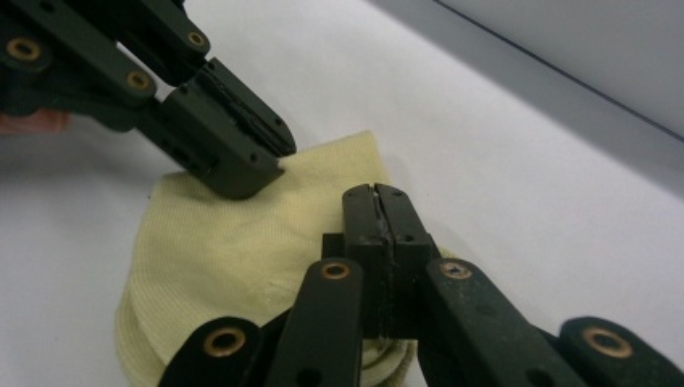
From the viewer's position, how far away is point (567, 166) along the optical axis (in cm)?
13.6

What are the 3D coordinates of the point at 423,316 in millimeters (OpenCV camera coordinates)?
(16, 25, 70)

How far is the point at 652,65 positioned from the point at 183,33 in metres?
0.17

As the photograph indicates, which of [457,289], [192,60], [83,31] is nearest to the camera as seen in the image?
[457,289]

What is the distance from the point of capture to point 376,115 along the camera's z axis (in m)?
0.15

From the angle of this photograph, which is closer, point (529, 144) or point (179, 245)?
point (179, 245)

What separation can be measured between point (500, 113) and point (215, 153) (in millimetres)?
119

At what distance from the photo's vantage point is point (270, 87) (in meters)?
0.17

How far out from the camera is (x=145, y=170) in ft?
0.47

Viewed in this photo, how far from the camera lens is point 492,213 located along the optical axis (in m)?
0.13

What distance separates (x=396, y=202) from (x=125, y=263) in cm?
9.7

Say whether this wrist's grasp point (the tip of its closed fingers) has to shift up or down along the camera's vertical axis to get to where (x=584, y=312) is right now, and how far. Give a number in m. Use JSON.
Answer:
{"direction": "down", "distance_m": 0.030}

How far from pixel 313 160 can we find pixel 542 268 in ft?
0.27

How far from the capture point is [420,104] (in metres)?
0.16

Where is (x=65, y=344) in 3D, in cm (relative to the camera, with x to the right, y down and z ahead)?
(-8.5, 4.7, 10.8)

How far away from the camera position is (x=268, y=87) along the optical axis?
16.5 cm

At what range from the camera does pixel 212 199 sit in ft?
0.34

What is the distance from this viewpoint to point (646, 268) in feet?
0.37

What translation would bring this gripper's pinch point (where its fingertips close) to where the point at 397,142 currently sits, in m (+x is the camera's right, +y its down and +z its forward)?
(0.014, -0.027, 0.033)

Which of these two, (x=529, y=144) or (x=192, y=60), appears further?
(x=529, y=144)

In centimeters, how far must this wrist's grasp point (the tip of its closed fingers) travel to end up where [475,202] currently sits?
4.4

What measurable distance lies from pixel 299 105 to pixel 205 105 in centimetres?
6.3

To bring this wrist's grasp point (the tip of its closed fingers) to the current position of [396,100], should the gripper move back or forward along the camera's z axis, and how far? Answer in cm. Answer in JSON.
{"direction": "forward", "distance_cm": 4.6}

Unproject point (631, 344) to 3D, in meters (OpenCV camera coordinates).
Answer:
(0.043, 0.023, 0.052)

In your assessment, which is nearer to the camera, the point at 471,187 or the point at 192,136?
the point at 192,136

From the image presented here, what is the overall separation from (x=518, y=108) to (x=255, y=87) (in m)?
0.12

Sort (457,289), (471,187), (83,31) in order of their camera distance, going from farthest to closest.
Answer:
(471,187), (83,31), (457,289)
